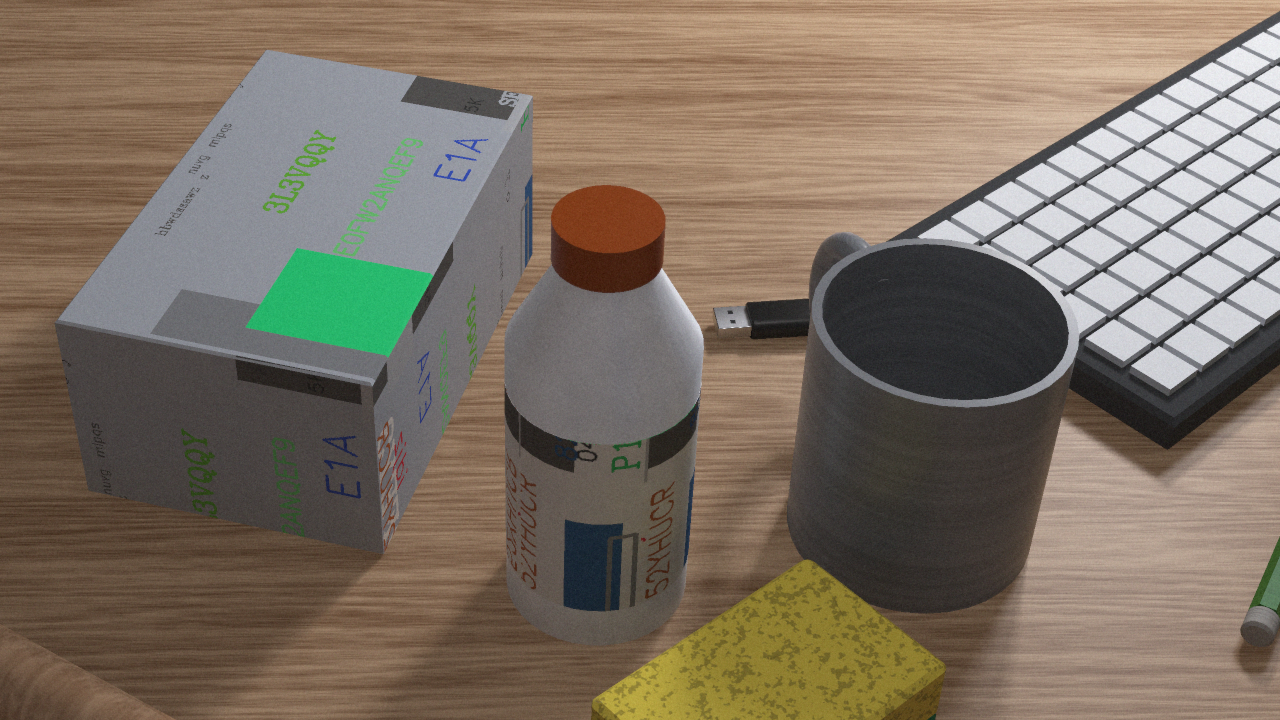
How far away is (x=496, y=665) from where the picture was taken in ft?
1.868

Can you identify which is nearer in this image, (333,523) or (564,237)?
(564,237)

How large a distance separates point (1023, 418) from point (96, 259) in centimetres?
34.9

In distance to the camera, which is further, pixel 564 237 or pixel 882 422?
pixel 882 422

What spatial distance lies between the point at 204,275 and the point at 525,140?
0.136 m

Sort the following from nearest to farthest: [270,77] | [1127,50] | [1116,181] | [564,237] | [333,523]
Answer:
[564,237], [333,523], [270,77], [1116,181], [1127,50]

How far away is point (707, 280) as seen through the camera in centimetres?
71.2

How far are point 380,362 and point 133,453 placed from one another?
0.093m

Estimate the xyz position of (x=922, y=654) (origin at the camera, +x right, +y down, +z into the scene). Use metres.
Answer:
(0.079, 0.082, 0.542)

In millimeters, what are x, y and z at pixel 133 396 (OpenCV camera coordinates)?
(-152, 11, 584)

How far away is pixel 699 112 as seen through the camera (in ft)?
2.615

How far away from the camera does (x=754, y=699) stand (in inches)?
20.78

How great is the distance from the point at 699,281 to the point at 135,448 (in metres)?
0.217

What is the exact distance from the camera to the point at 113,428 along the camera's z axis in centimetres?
59.5

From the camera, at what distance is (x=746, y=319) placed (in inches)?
26.99

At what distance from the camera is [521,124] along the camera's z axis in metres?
0.667

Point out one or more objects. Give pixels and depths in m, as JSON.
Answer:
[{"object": "USB stick", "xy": [763, 319], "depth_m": 0.683}, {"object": "mug", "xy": [914, 459], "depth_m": 0.552}]

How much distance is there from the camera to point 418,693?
0.560m
